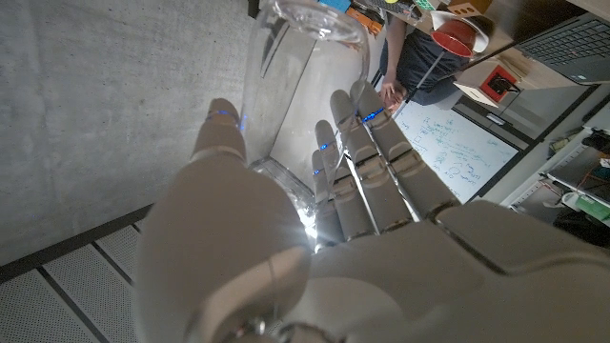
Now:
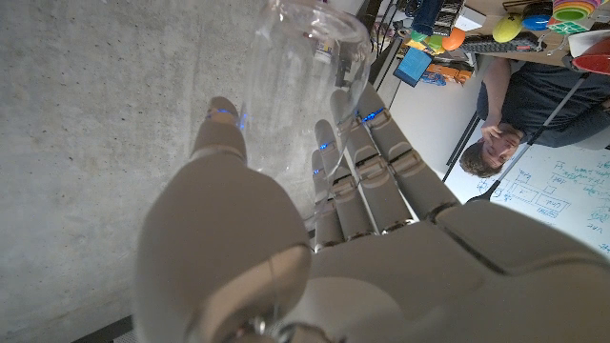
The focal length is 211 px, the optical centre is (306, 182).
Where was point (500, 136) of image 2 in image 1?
[394, 93]
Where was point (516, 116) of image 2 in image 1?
[404, 75]
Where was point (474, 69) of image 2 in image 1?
[384, 22]
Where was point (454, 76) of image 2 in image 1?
[368, 26]
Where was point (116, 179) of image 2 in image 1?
out of view
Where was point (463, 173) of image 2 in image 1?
hidden
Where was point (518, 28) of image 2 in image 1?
out of view
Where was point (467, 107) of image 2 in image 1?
[376, 60]
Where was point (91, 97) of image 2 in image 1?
out of view
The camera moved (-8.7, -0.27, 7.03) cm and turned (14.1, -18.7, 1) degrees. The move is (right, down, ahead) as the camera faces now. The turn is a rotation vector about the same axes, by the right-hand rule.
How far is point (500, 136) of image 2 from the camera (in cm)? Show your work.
Same point in image 1: (394, 93)
Lens distortion: small, but non-square pixels can throw off triangulation
Estimated depth ≈ 116.4 cm
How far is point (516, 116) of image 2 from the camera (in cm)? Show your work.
Same point in image 1: (404, 75)
Lens distortion: small, but non-square pixels can throw off triangulation
Estimated depth ≈ 114.5 cm
